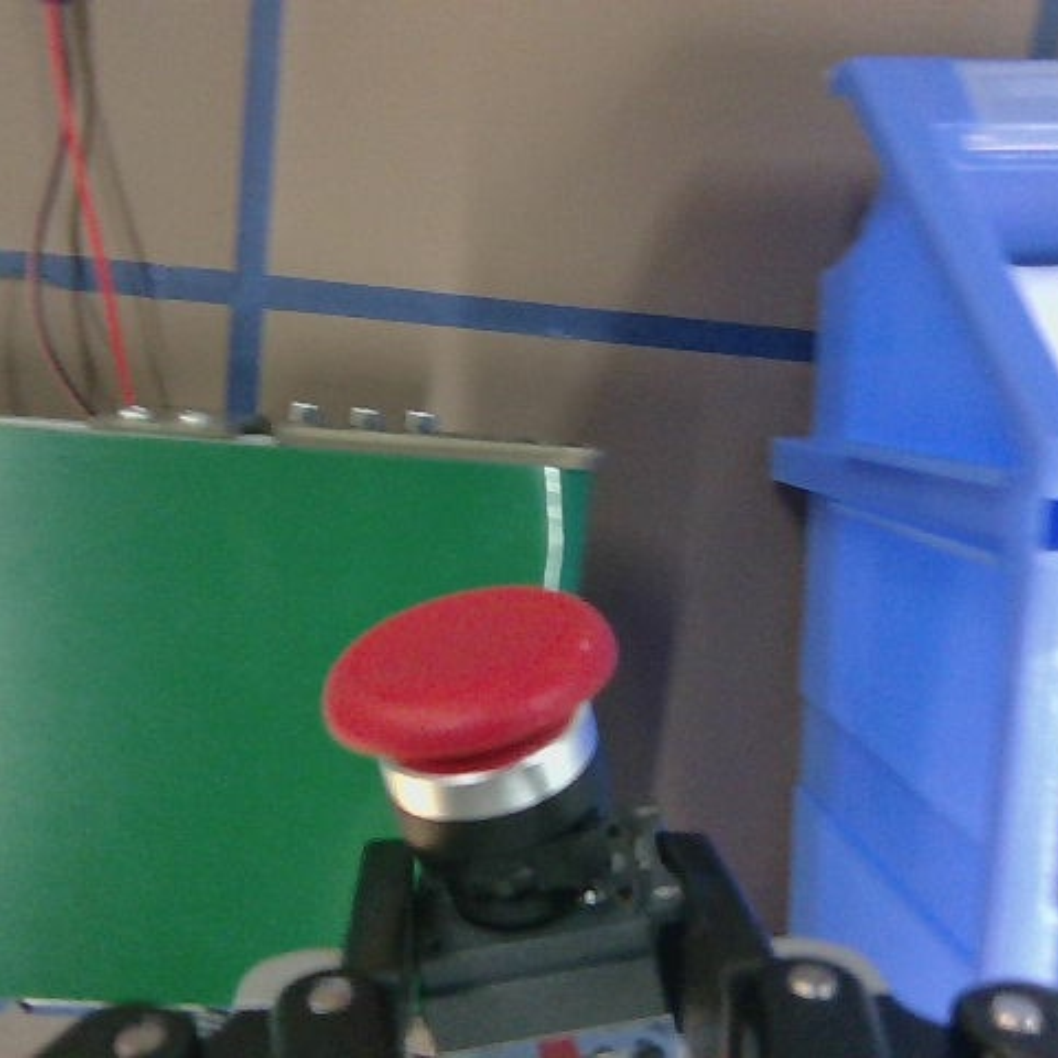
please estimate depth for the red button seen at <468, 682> ~0.141 metres.
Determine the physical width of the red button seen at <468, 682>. ~0.043 metres.
